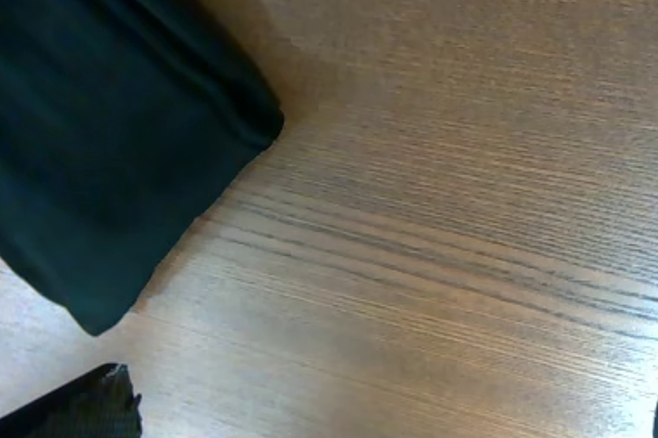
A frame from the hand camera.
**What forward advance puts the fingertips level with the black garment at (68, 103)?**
20.6 centimetres

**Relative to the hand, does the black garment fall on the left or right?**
Left

